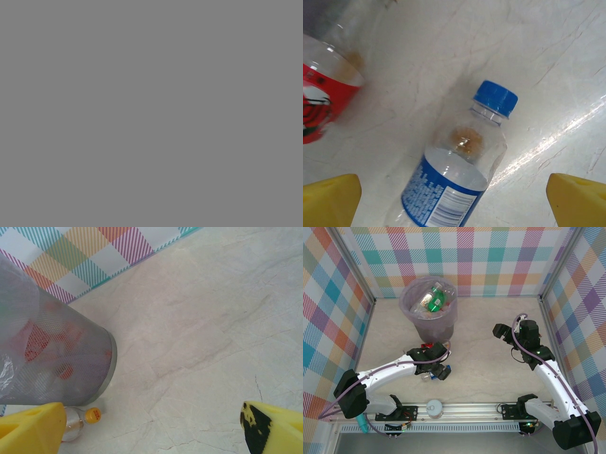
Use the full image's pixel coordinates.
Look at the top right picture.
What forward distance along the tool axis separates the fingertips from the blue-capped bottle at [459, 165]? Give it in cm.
Approximately 3.3cm.
